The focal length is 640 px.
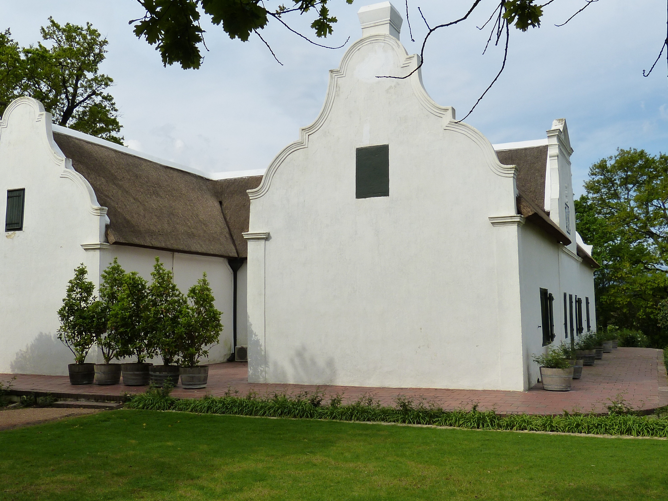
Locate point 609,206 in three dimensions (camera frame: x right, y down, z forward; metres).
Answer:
(17.50, -2.83, 40.88)

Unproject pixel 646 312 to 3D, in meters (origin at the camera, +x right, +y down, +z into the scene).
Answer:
(18.33, 3.61, 38.08)

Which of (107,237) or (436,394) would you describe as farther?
(107,237)

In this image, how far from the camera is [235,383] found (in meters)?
16.4

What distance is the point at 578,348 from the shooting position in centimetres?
2146

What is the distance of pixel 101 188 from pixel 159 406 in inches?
355

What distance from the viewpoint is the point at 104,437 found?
10011 mm

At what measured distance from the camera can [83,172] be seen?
1926 cm

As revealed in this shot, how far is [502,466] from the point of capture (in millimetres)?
7871

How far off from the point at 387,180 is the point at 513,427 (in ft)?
23.3

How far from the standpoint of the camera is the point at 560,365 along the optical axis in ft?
45.9

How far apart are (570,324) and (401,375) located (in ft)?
33.4

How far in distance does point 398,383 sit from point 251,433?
5652 mm

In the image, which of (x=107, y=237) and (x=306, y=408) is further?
(x=107, y=237)

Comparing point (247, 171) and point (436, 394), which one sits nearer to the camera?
point (436, 394)

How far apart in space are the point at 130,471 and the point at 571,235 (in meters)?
20.7

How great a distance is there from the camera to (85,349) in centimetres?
1581

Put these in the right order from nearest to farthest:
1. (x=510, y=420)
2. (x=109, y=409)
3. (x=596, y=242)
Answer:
(x=510, y=420) → (x=109, y=409) → (x=596, y=242)

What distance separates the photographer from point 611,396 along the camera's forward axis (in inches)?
521

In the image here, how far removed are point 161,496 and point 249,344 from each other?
9.84 meters

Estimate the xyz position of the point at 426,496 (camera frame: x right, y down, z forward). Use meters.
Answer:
(0.94, 2.51, 6.67)

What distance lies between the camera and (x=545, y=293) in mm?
17637

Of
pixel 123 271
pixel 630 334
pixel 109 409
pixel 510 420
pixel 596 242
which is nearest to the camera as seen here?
pixel 510 420
